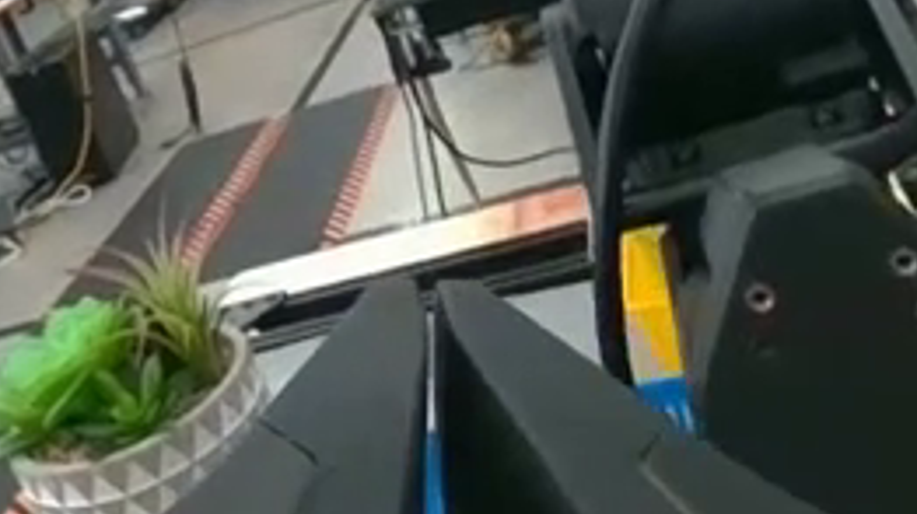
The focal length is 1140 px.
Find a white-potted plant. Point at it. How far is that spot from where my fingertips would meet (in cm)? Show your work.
Where the fingertips would meet: at (429, 328), depth ~ 11.0 cm
White-potted plant: at (117, 403), depth ~ 53.3 cm
Forward = object depth - fingertip depth = 53.3 - 11.0 = 42.3 cm
Right of the fingertips ~ -10.8 cm
Down from the fingertips ~ 11.0 cm
Distance = sqrt(forward**2 + right**2 + down**2) = sqrt(42.3**2 + (-10.8)**2 + 11.0**2) = 45.0 cm
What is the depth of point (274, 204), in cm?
344.8
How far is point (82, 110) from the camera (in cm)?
441.9
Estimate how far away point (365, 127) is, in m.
3.78
